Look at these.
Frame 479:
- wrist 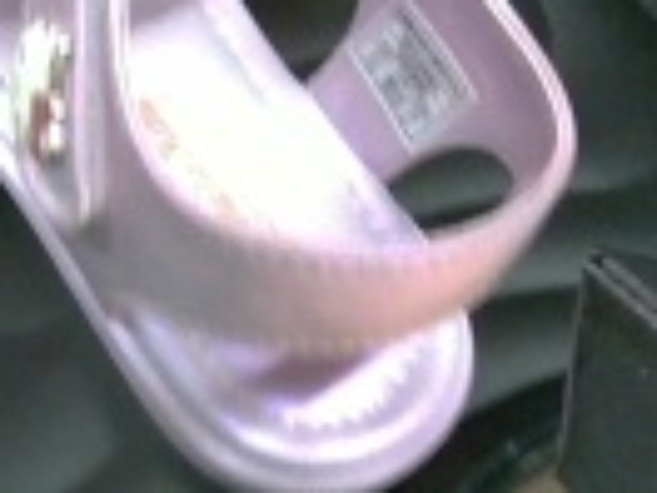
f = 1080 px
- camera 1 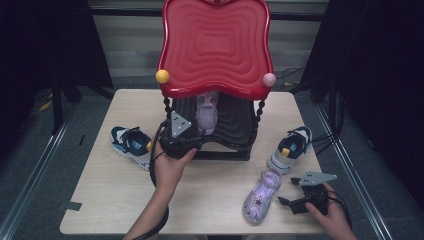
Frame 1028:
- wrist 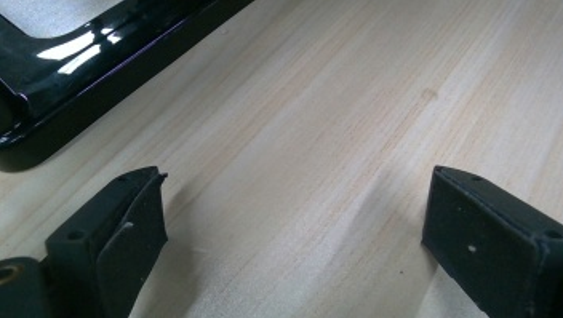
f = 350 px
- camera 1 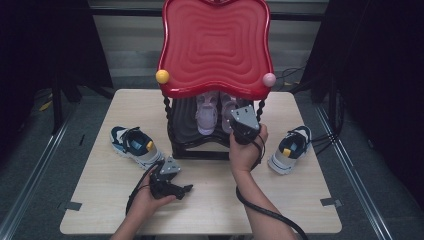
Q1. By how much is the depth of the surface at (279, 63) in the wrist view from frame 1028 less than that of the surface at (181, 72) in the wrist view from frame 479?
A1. 42 millimeters

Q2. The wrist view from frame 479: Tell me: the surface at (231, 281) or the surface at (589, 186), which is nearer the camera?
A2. The surface at (231, 281)

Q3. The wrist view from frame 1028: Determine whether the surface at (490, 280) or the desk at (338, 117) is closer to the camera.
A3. The surface at (490, 280)

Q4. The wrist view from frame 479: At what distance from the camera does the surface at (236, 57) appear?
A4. 186 millimeters

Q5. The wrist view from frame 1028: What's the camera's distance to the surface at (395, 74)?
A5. 138 millimeters

